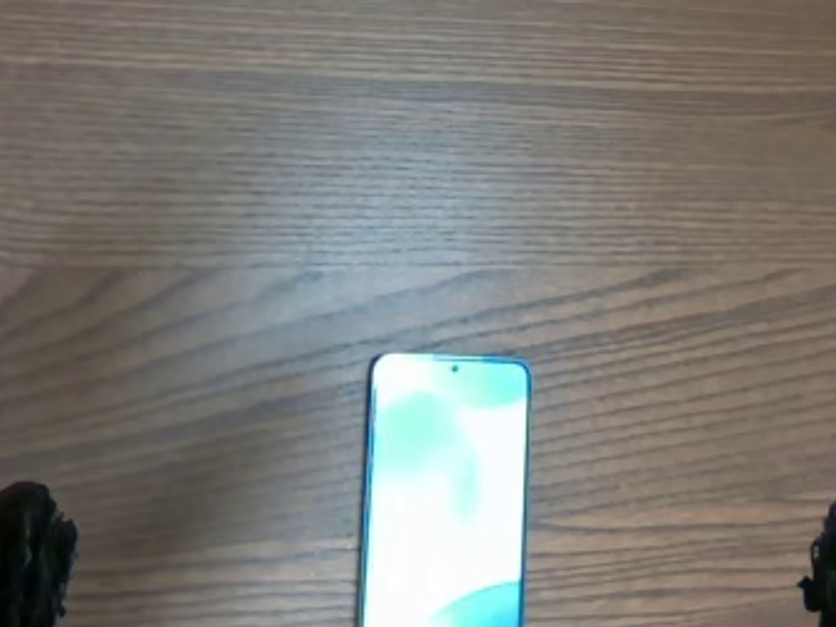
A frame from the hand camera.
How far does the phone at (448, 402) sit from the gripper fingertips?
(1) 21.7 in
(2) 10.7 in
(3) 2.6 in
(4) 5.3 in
(2) 10.7 in
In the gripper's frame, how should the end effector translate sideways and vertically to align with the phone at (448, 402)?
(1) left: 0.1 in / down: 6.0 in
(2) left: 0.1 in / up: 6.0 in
(1) left: 0.1 in / down: 6.0 in
